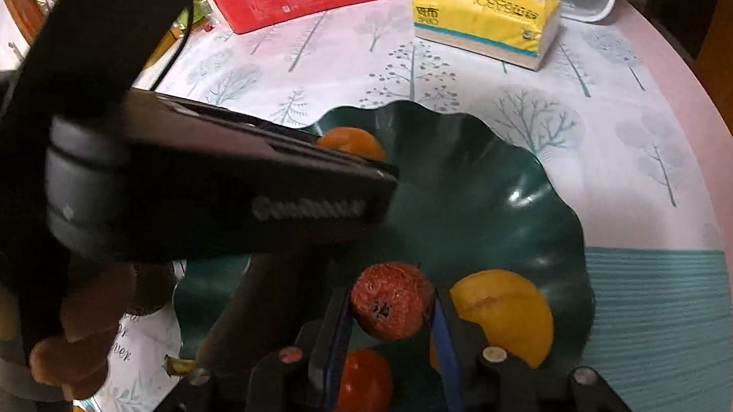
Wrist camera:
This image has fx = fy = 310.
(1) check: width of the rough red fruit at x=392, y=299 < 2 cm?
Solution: No.
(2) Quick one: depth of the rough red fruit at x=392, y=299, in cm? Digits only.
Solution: 10.5
